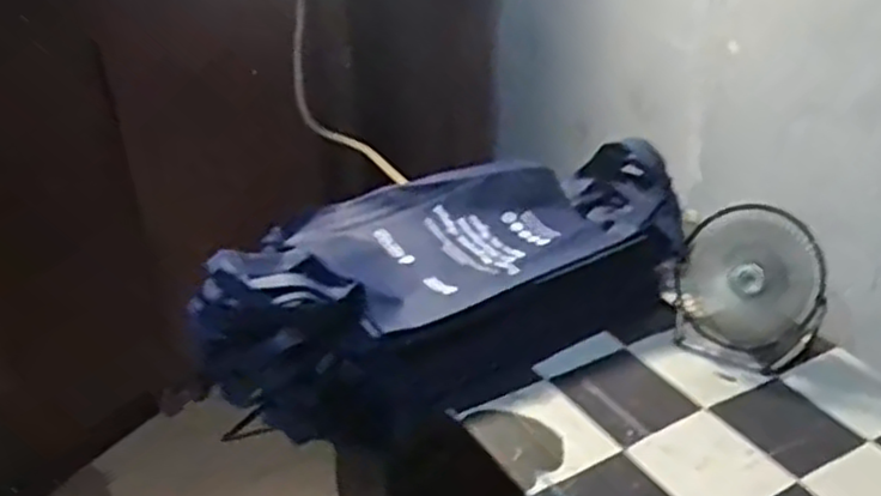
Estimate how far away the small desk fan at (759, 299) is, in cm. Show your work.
Edges: (760, 203), (760, 372)
Actual size ≈ 21.4 cm
Size in pixels = 372 − 203 = 169 px
Focal length ≈ 860 px
Distance from the camera = focal length × actual size / size in pixels = 860 × 21.4 / 169 = 108.9 cm
